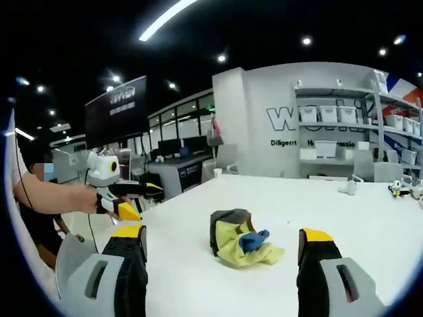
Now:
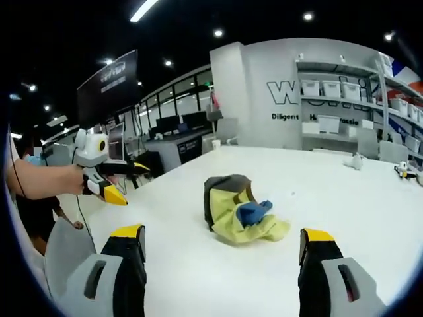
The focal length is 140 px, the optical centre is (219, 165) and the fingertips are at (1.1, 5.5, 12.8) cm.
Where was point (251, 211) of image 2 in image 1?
[251, 240]
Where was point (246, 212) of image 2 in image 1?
[247, 241]
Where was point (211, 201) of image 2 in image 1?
[216, 231]
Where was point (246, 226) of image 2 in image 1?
[246, 253]
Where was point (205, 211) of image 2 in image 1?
[210, 239]
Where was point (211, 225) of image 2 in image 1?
[215, 251]
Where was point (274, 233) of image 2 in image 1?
[271, 258]
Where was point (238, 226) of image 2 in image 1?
[240, 252]
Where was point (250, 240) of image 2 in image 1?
[250, 264]
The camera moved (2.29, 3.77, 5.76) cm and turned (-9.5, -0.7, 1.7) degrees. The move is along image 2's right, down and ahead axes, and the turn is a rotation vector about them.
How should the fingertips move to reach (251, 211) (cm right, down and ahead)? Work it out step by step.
Same point in image 1: (251, 240)
Lens distortion: too large to triangulate
Depth ≈ 29.4 cm
Right of the camera ≈ 7.1 cm
Down from the camera ≈ 10.1 cm
From the fingertips = (right, down, depth) - fingertips = (7.1, 10.1, 29.4) - (1.1, 5.5, 12.8) = (6.0, 4.6, 16.6) cm
If I closed now, would that point be between the fingertips? no
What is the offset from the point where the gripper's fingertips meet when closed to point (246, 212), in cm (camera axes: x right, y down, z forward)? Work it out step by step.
Same point in image 1: (247, 241)
Lens distortion: too large to triangulate
Depth ≈ 29.6 cm
Right of the camera ≈ 6.1 cm
Down from the camera ≈ 10.5 cm
From the fingertips = (right, down, depth) - fingertips = (6.1, 10.5, 29.6) - (1.1, 5.5, 12.8) = (5.0, 5.0, 16.8) cm
If I closed now, would that point be between the fingertips? no
